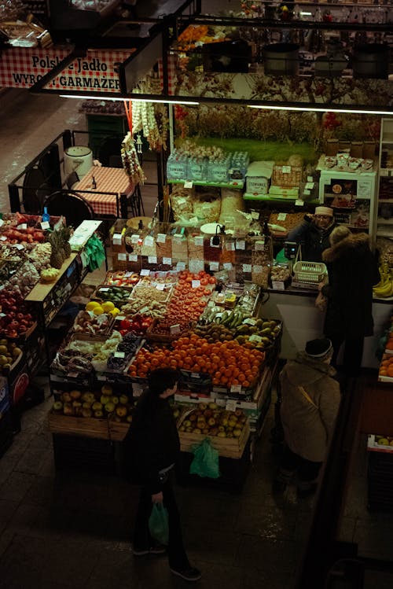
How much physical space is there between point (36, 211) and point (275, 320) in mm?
4472

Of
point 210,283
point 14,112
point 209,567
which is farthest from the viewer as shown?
point 14,112

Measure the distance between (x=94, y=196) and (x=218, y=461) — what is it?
5512 millimetres

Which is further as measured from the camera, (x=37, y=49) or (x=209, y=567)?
(x=37, y=49)

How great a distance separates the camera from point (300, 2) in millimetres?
15383

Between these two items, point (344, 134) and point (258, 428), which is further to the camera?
point (344, 134)

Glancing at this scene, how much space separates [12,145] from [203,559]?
10911 mm

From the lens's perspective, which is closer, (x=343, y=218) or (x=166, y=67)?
(x=166, y=67)

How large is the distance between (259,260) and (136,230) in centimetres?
149

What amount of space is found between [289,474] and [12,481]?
8.00 feet

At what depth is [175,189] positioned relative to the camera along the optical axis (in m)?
10.1

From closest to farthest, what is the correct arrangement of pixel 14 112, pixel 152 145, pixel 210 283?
pixel 210 283 < pixel 152 145 < pixel 14 112

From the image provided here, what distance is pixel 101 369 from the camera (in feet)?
23.0

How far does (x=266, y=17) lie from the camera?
15430 millimetres

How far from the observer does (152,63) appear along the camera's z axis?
720 cm

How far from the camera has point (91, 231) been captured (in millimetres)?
9422

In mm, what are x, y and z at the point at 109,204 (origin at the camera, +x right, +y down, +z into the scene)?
(-1192, -1240, 10992)

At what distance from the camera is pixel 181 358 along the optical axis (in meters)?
7.05

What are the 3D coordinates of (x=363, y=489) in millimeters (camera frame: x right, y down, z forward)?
(1435, 1675, 6883)

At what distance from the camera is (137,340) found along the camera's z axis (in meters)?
7.41

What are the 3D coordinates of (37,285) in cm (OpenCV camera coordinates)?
(-165, -9, 831)

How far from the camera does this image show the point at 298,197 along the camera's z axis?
981 cm

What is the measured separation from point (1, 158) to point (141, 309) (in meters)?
7.68
